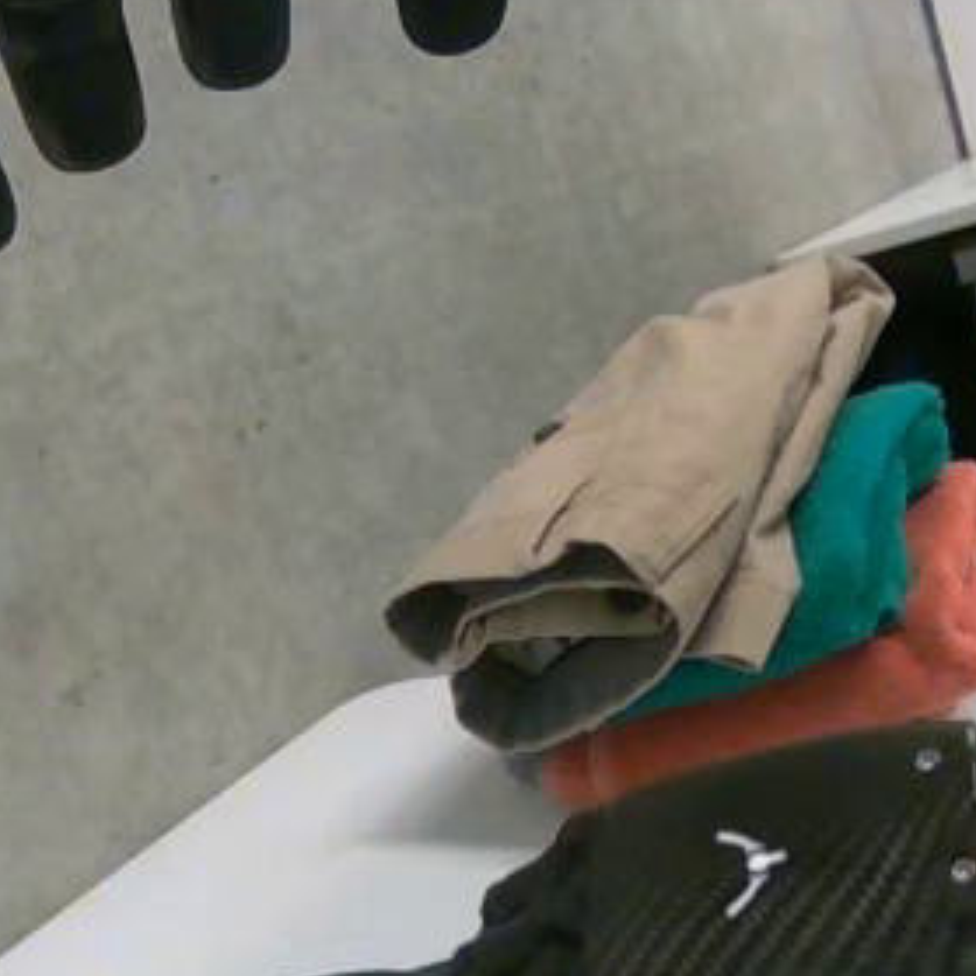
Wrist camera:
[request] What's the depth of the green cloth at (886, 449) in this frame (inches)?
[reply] 22.9 in
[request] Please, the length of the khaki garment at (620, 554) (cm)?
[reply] 28.1 cm
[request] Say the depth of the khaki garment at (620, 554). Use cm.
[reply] 51.9 cm
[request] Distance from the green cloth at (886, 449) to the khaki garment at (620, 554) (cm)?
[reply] 14.2 cm
